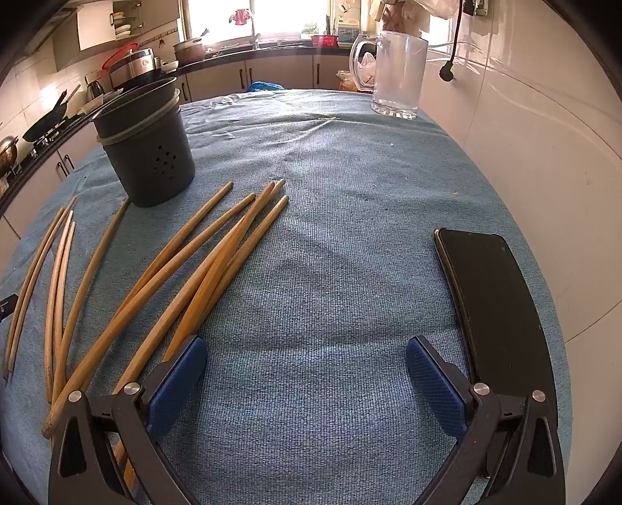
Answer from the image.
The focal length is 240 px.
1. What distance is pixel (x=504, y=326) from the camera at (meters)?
0.106 meters
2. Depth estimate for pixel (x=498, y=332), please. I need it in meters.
0.104 meters
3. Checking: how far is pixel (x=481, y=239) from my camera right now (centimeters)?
14.6 centimeters
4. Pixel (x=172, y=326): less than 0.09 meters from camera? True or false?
False
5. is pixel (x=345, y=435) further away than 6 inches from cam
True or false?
False
